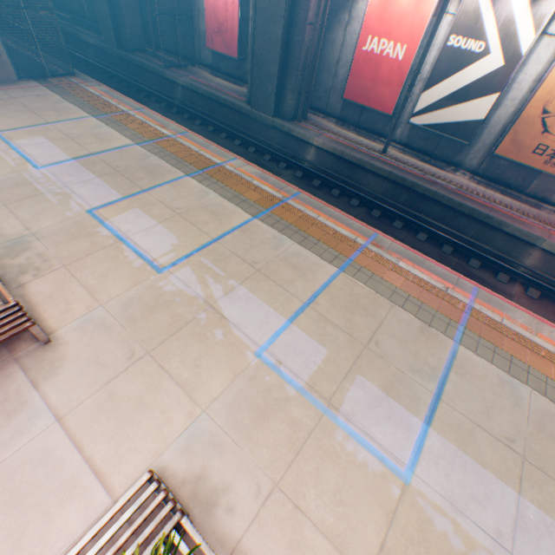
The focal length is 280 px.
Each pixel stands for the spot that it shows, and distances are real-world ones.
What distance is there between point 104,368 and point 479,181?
15204mm

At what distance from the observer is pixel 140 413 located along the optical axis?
4.35m

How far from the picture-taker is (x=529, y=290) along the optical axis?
9.51m

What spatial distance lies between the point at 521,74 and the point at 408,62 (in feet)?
12.9

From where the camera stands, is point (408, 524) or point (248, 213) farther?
point (248, 213)

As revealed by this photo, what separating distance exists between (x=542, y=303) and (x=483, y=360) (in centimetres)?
571

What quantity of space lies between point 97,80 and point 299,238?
781 inches

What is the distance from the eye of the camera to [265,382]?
495 centimetres

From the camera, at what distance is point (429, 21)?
33.8 ft

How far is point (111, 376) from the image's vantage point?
466 centimetres

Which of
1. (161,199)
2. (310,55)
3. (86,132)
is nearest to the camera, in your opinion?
(161,199)

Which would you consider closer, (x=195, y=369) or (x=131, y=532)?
(x=131, y=532)

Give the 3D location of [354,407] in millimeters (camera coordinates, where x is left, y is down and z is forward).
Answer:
(-1348, 2278, 4875)

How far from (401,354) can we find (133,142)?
37.2 ft

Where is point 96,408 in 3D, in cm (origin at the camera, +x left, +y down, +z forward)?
(281, 203, 432)

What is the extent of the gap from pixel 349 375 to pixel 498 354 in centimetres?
362

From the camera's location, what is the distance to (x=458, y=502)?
4137 mm

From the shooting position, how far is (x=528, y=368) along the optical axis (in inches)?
235

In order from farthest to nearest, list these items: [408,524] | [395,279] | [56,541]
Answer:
[395,279] > [408,524] > [56,541]

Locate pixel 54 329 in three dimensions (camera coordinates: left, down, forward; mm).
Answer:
(4077, 958, 5066)

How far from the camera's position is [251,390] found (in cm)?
482

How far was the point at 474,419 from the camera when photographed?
5023 mm

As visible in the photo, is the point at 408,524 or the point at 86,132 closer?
the point at 408,524
